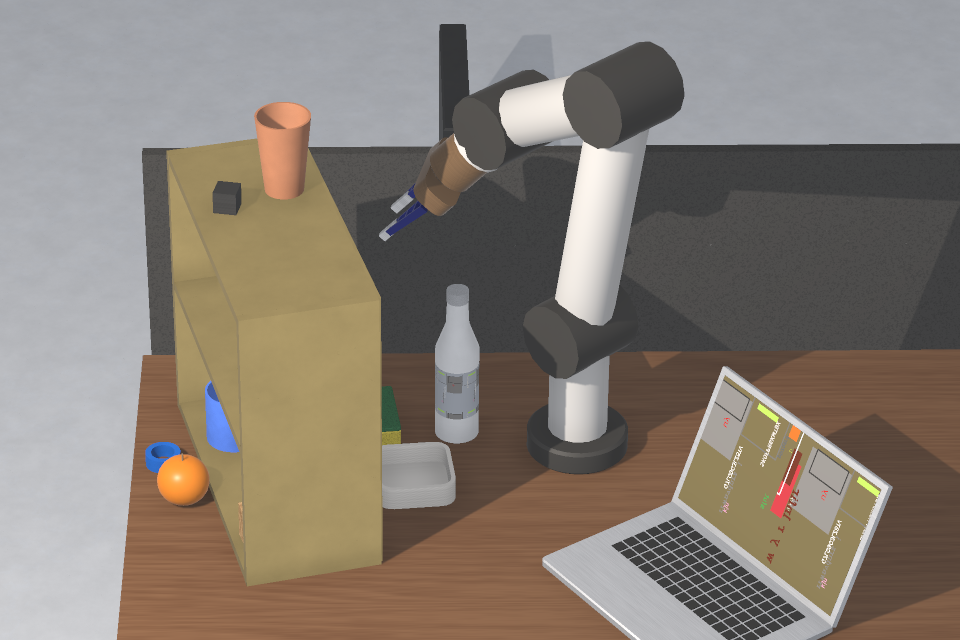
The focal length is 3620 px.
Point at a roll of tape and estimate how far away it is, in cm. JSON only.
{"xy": [159, 452], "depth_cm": 492.8}
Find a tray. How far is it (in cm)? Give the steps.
Pixel: (417, 475)
Endpoints: (382, 475), (454, 475)
Size in pixels = 454 - 382 = 72 px
True size ≈ 9.8 cm
Distance from the camera = focal length * true size / size in pixels = 3620 * 9.8 / 72 = 492.7 cm
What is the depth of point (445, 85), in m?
6.569
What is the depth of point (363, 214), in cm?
537.3
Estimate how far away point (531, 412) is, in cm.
502.9
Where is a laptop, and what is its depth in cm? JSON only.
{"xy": [737, 534], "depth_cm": 474.4}
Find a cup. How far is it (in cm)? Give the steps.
Pixel: (283, 147)
Endpoints: (282, 102), (282, 198)
Size in pixels = 198 - 102 = 96 px
True size ≈ 12.5 cm
Distance from the camera = focal length * true size / size in pixels = 3620 * 12.5 / 96 = 471.4 cm
